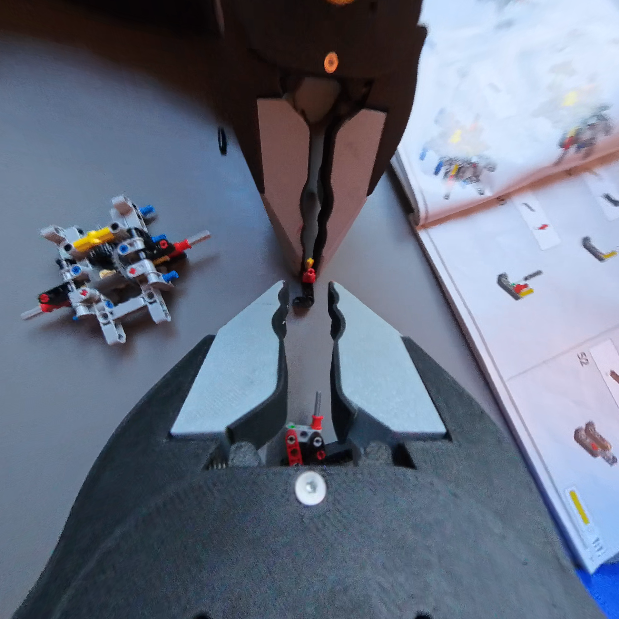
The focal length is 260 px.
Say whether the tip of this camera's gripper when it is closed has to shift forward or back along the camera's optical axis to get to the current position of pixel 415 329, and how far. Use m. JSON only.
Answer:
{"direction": "forward", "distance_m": 0.040}

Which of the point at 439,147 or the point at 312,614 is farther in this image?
the point at 439,147

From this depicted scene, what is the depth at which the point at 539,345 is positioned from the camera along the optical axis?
189 millimetres

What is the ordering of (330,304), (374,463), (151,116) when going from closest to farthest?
(374,463) < (330,304) < (151,116)

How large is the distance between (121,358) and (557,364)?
31.2 centimetres

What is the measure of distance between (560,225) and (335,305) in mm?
210

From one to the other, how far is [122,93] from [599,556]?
479mm

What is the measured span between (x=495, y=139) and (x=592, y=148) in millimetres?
67

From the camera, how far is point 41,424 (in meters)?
0.176

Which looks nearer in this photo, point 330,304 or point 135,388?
point 330,304

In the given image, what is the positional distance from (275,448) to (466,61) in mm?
328

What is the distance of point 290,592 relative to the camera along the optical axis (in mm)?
38

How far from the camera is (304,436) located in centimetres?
16.6

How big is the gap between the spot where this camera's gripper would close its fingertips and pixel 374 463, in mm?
108

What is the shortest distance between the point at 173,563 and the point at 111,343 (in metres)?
0.167

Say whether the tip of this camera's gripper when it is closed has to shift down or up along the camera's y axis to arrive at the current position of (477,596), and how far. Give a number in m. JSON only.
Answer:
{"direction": "down", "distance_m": 0.056}

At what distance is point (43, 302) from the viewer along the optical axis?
0.162 meters

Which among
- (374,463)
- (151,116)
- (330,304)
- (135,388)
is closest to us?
(374,463)

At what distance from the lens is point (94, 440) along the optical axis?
176 millimetres

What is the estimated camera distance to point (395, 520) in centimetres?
4.6

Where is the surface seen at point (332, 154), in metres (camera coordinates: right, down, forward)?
(0.012, -0.082, 0.137)

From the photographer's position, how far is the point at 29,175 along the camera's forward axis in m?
0.194

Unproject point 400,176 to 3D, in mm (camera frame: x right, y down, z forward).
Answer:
(68, -98, 193)

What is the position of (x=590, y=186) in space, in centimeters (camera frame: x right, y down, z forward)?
(21.9, -9.6, 20.3)

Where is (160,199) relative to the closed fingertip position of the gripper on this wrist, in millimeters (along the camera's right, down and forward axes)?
(-113, -69, 44)

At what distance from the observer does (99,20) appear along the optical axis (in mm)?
209

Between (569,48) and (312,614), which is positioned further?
(569,48)
